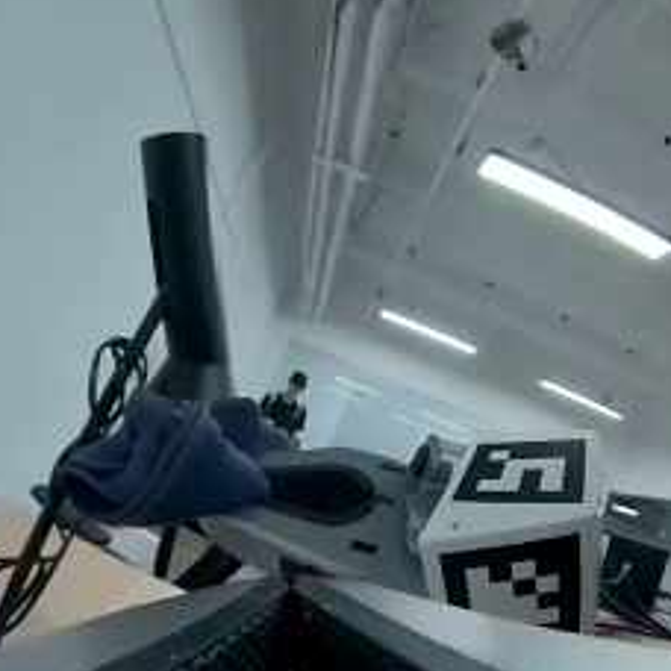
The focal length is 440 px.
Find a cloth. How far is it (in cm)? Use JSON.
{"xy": [180, 460], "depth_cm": 20.6}
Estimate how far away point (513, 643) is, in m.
0.07
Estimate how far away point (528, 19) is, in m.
1.91
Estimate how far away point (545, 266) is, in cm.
393.5
